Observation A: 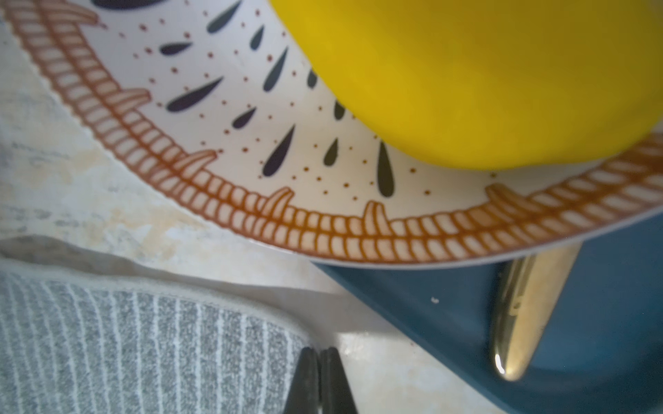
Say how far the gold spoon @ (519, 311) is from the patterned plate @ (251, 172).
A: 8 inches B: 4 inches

B

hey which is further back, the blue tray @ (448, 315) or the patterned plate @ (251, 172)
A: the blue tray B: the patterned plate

A

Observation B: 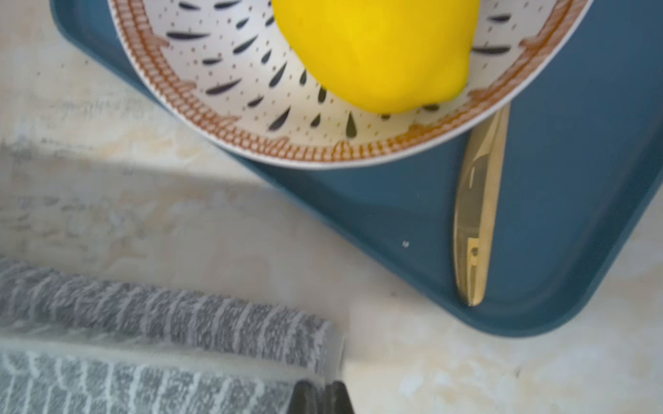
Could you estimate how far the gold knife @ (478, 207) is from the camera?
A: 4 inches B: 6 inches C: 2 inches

B

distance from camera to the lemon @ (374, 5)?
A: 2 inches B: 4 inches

B

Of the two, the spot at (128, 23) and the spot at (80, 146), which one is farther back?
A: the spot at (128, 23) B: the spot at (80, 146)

B

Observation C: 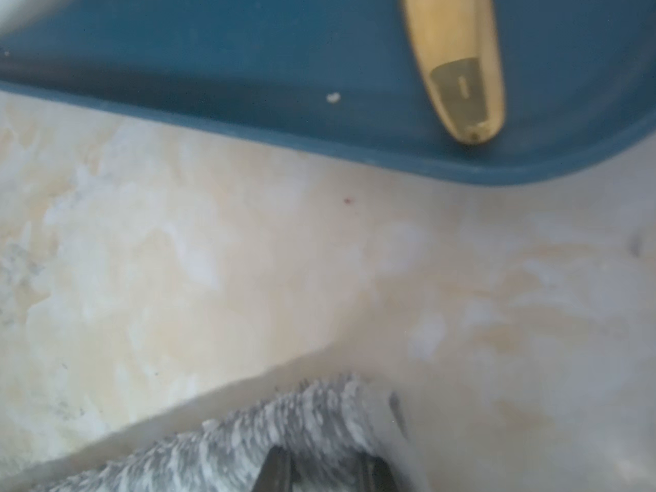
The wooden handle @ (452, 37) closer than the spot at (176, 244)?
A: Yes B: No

A

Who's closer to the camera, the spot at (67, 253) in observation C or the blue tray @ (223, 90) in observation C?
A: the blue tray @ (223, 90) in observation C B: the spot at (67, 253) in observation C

A

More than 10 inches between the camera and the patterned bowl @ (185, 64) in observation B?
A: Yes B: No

B

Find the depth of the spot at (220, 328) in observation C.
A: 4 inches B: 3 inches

A

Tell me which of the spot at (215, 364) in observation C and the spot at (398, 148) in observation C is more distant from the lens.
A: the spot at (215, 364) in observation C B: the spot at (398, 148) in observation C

A

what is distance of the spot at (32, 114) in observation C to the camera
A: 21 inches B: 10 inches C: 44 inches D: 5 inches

D

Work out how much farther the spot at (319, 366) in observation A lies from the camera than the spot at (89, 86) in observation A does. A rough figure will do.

1 inch.

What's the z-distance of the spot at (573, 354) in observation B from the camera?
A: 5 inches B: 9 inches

A

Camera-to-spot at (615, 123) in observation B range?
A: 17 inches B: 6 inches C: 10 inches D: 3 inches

B

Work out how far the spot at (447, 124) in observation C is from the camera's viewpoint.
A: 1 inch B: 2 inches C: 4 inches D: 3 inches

D

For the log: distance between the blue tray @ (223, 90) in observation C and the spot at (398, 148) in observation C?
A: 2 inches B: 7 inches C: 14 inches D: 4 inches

A

